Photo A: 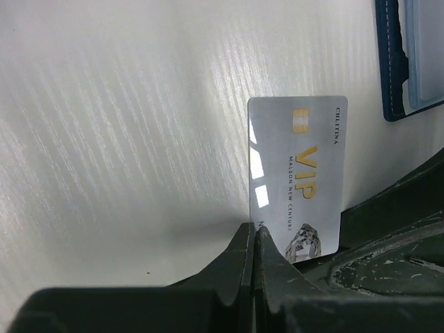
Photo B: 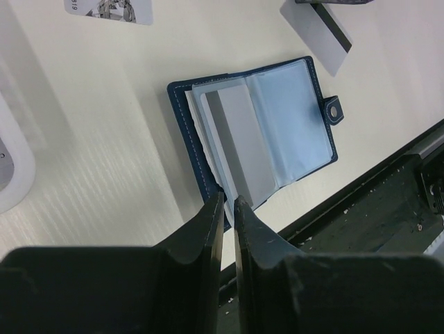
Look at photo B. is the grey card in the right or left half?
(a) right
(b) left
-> (b)
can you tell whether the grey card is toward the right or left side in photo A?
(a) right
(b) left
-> (a)
